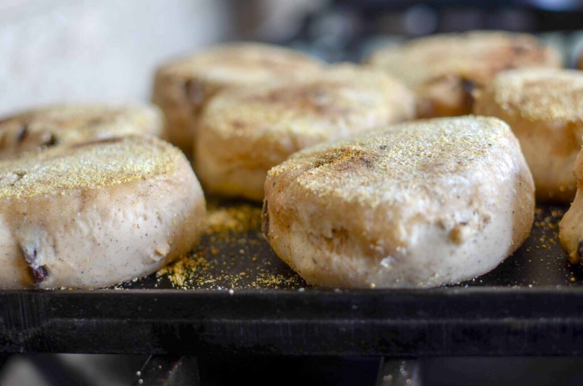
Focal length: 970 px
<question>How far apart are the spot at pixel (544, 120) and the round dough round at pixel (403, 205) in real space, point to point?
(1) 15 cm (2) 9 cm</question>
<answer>(2) 9 cm</answer>
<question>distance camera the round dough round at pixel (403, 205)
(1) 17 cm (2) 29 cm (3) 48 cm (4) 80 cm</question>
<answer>(2) 29 cm</answer>
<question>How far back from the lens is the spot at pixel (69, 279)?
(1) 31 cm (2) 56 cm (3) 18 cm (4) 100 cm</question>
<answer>(1) 31 cm</answer>
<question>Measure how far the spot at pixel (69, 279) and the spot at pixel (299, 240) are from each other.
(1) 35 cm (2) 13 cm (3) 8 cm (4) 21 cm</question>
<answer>(3) 8 cm</answer>
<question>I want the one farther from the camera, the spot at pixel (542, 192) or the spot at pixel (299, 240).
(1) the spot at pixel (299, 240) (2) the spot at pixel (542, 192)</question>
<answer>(2) the spot at pixel (542, 192)</answer>
